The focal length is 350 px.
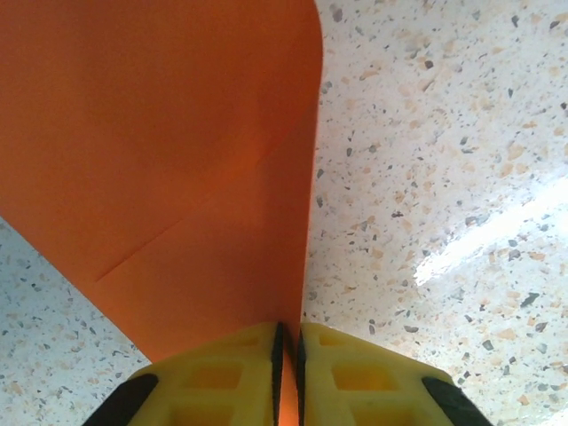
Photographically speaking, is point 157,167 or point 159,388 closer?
point 159,388

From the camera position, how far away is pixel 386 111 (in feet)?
0.31

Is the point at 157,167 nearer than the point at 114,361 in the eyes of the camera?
Yes

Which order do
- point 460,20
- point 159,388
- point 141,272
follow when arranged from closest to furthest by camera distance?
1. point 159,388
2. point 460,20
3. point 141,272

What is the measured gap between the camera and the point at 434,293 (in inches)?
4.01

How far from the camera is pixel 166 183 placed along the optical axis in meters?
0.10

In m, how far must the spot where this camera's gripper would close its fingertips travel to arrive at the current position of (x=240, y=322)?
0.02

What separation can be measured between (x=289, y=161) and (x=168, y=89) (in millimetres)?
39

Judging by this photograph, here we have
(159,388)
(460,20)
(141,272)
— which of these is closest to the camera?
(159,388)

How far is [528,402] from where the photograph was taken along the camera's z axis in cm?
10.5

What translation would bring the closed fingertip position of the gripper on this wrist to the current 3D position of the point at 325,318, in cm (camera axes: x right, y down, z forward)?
(1.2, -0.1, 1.5)

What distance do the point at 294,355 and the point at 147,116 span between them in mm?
77

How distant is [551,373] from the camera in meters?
0.10

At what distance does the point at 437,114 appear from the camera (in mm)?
92

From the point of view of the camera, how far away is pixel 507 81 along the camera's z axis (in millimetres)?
88

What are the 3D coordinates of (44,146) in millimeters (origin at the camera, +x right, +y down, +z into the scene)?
(-73, -20, 104)

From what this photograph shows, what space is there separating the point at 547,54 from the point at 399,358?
0.08 meters

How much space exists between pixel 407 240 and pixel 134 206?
0.08 meters

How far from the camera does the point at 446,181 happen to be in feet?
0.31

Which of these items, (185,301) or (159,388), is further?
(185,301)

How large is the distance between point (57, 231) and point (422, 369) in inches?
4.46

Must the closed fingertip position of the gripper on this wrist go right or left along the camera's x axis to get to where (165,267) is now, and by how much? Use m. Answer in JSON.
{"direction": "left", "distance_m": 0.038}

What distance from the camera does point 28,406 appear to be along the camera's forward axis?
132 mm

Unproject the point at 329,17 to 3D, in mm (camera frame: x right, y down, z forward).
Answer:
(12, -52, 91)

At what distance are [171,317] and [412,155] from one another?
87 mm

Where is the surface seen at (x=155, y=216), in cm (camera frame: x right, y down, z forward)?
(-3.8, 0.1, 10.4)

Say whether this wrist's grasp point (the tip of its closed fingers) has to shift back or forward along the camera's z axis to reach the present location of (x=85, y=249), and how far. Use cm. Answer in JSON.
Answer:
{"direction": "forward", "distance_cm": 1.9}
